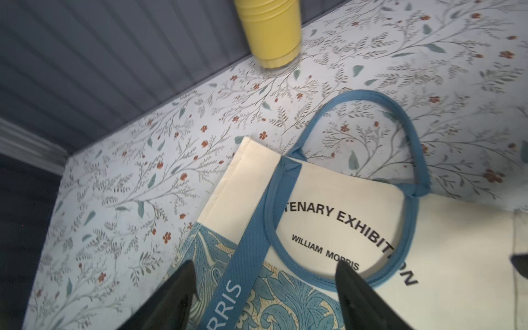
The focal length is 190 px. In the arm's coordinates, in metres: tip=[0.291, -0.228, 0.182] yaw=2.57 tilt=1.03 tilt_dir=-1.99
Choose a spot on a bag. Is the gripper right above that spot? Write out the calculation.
Bag: pixel (325, 217)
Going straight down, the gripper lands at: (295, 277)
Gap right in the picture: about 0.046 m
Gap up in the picture: about 0.067 m
Picture right, in the arm's axes = (cos(yaw), sin(yaw)) = (cos(2.57), sin(2.57)) = (-0.841, 0.541)
Picture up, in the arm's axes = (-sin(yaw), cos(yaw)) = (-0.541, -0.841)
Move = gap right * picture right + gap up * picture up = 0.046 * (-0.841, 0.541) + 0.067 * (-0.541, -0.841) = (-0.075, -0.031) m
Goal = tip + move = (0.291, -0.228) + (-0.075, -0.031) = (0.216, -0.259) m
Length of the move = sqrt((-0.075)^2 + (-0.031)^2) = 0.081 m
Lined up (within 0.02 m)? 0.081 >= 0.02, so no
